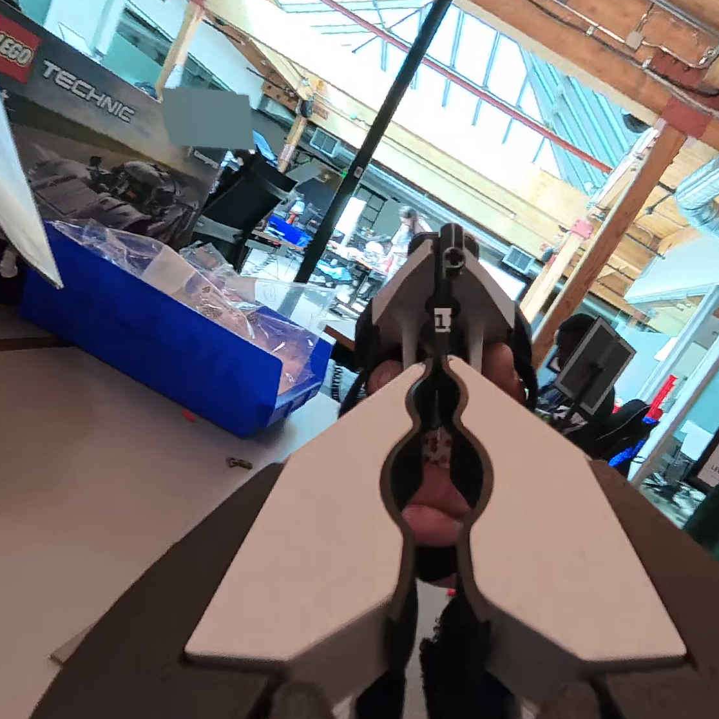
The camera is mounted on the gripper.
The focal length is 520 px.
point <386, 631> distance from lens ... 2.6 inches
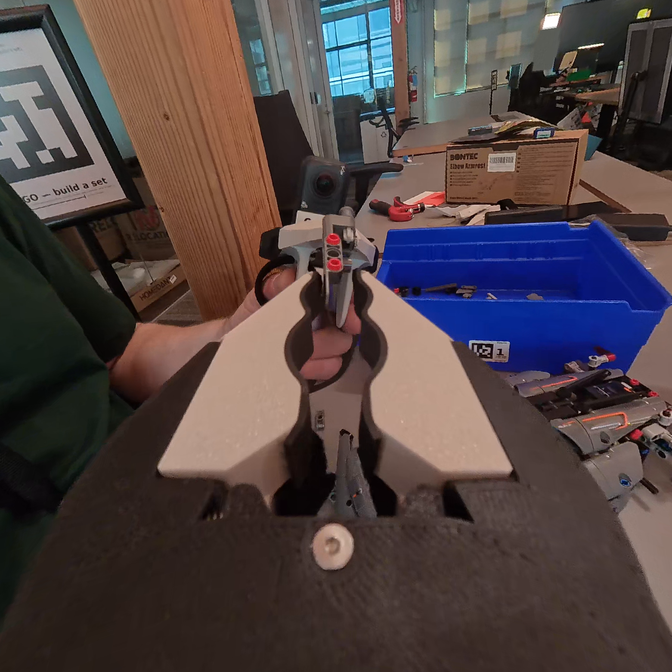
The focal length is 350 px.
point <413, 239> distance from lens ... 20.8 inches
